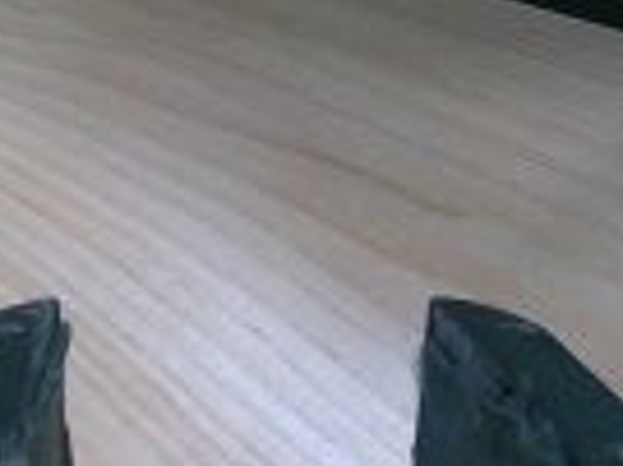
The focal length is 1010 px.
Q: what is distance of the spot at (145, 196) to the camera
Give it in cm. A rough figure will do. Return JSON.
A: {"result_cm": 25}
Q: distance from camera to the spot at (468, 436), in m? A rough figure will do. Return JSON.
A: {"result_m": 0.10}
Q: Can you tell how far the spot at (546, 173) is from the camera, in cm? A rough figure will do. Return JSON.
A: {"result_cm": 23}
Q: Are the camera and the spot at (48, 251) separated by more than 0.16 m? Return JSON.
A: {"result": true}
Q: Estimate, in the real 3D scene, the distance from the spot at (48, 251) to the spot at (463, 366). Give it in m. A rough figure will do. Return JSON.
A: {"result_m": 0.17}
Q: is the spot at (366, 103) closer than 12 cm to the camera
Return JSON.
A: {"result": false}
